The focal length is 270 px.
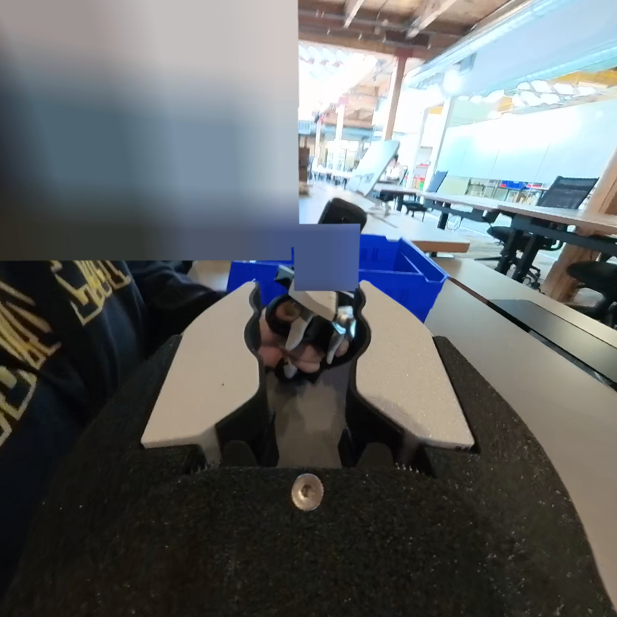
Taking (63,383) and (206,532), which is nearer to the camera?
(206,532)

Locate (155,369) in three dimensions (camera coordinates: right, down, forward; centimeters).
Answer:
(-4.5, 1.8, 7.8)

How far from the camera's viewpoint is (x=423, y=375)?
7.6 centimetres

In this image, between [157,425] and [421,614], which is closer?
[421,614]

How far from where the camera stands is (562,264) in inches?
92.58

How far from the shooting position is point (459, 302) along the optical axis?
0.525m

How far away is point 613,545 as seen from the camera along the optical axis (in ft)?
0.621

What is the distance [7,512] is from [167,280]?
0.789ft

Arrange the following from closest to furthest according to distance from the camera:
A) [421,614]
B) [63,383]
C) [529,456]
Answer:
1. [421,614]
2. [529,456]
3. [63,383]

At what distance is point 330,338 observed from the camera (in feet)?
0.749

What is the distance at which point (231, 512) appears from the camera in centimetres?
4.6

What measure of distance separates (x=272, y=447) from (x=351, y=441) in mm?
71

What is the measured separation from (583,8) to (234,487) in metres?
6.054

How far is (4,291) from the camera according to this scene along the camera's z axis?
0.478ft

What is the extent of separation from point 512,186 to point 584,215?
3.470 meters

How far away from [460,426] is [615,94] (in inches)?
231.46

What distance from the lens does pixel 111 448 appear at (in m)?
0.059

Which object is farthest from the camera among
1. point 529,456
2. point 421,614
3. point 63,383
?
point 63,383

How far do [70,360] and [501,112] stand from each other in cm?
671.5

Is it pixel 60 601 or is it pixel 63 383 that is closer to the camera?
pixel 60 601

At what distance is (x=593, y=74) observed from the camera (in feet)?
12.035

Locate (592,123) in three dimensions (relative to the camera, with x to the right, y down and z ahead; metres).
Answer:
(3.611, -2.350, 3.412)

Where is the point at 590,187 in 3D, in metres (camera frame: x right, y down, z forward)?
(2.557, -1.103, 2.435)
